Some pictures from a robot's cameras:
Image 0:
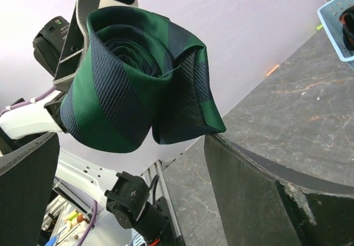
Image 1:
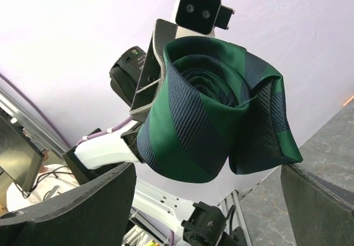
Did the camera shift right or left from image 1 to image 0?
right

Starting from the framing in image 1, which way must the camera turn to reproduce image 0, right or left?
right

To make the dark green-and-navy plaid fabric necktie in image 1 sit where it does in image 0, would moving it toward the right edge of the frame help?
no

